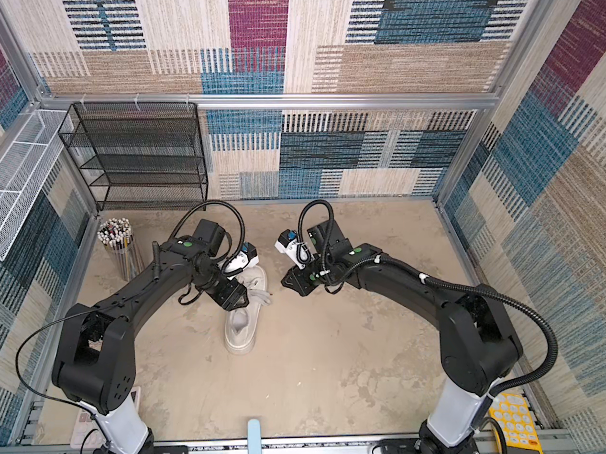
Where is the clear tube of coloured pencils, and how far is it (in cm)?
(116, 235), 90.5 cm
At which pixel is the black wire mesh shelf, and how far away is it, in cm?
(127, 153), 110.5 cm
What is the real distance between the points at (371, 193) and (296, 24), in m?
0.635
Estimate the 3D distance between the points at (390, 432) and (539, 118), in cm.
78.5
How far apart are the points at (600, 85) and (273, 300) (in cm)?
81.1
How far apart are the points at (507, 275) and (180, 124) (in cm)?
97.9
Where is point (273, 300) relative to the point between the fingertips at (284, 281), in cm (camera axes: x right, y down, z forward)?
-2.2, 6.1, 7.7
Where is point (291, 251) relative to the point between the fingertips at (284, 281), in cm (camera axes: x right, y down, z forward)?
0.9, -7.8, -7.4
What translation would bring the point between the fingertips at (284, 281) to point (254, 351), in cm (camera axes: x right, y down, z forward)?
-7.5, 17.6, -0.4
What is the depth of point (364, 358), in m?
0.894
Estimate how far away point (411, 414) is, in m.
0.811
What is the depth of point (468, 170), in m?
1.118
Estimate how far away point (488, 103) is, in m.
0.950
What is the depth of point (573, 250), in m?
0.753
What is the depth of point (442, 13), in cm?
81.4
